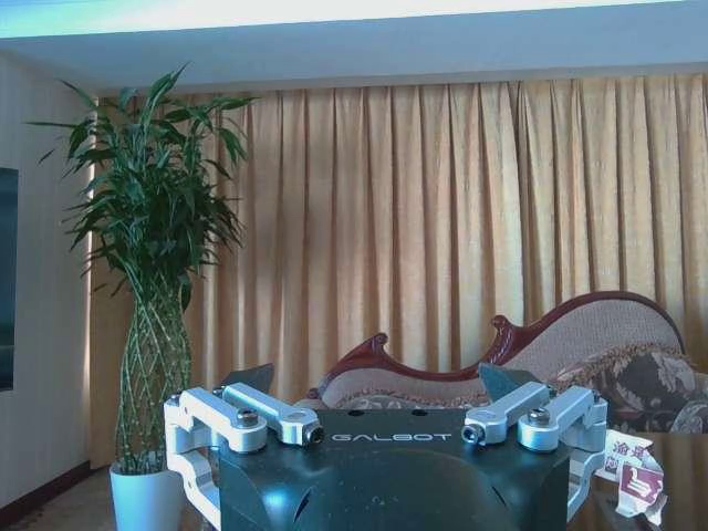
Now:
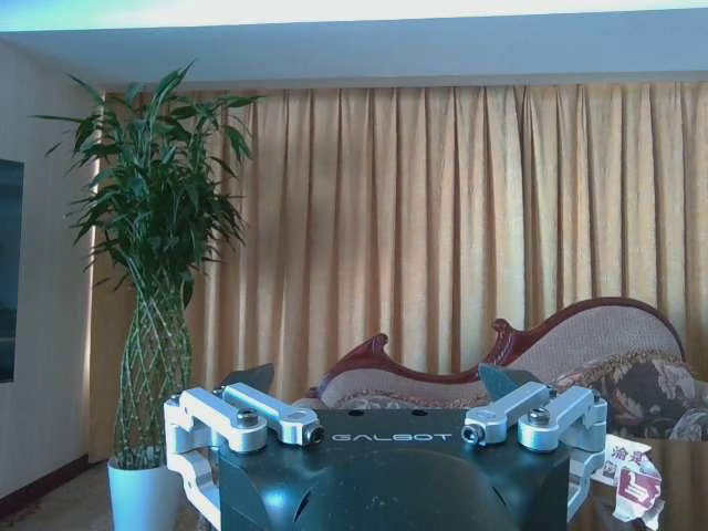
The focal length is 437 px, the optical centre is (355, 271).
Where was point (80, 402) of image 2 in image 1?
[80, 408]
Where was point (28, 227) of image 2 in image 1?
[24, 234]
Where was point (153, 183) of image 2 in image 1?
[148, 187]
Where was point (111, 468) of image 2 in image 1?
[113, 474]
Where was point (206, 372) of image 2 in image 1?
[206, 374]
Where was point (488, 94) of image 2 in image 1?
[482, 90]
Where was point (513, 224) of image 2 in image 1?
[510, 220]
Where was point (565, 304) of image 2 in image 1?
[564, 299]
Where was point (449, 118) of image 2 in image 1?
[444, 116]
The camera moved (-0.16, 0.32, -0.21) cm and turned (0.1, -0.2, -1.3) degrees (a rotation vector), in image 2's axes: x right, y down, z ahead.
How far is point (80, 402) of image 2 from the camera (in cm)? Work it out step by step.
Match in image 1: (80, 408)
Lens distortion: small
Corrected for the turn = (80, 408) rotated by (-0.1, 0.2, 1.3) degrees = (79, 402)
Parallax in x = 79 - 80 = -1 px, too small to triangulate
Depth ≈ 259.2 cm
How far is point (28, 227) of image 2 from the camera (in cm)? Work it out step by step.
Match in image 1: (24, 234)
Lens distortion: small
Corrected for the turn = (24, 234) rotated by (-0.1, 0.2, 1.3) degrees = (27, 227)
Parallax in x = 27 - 28 = -1 px, too small to triangulate
Depth ≈ 221.5 cm
